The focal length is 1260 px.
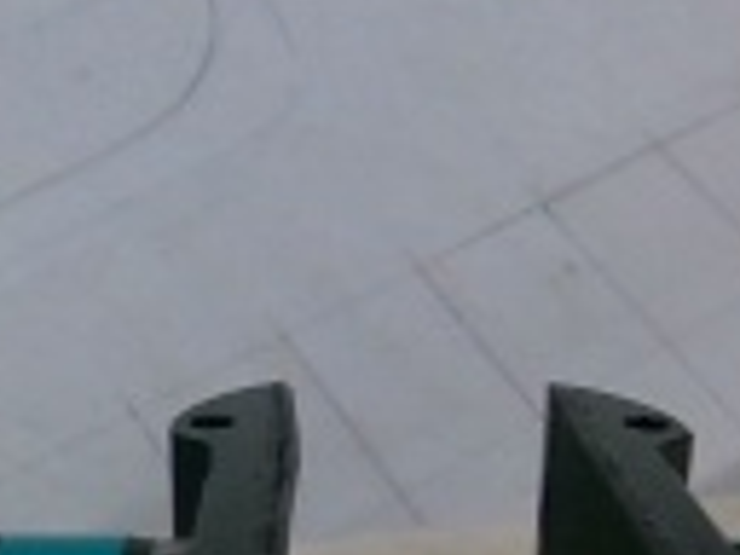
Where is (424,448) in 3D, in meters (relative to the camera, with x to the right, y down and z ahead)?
(0.006, 0.019, 0.139)

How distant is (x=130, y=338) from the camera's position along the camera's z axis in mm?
143

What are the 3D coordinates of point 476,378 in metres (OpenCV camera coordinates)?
(0.012, 0.012, 0.146)

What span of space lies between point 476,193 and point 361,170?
1.5cm

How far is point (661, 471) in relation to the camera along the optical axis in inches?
3.55

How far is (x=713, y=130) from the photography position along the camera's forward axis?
17.4 centimetres

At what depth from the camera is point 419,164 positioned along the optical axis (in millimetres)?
164

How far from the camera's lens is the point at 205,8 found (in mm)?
176

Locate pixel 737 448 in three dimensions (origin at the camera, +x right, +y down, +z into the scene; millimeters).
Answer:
(42, 20, 144)

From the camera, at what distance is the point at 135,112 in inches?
6.44

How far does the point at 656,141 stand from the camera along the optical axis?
0.562ft

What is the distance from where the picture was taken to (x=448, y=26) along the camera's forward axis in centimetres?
17.9

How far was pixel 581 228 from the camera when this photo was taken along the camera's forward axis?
6.33 inches
